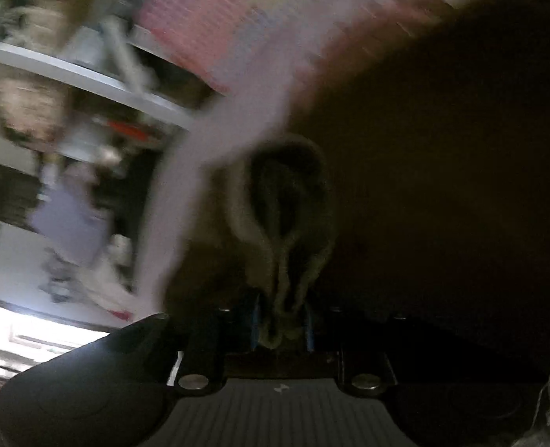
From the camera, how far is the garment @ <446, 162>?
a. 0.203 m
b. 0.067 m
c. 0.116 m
c
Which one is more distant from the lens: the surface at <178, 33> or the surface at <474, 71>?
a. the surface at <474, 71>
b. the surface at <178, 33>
b
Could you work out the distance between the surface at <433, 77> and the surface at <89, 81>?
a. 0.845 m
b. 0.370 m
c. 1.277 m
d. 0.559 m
d
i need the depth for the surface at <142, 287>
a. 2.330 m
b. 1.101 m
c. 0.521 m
c
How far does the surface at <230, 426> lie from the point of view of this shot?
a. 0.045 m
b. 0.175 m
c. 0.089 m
a
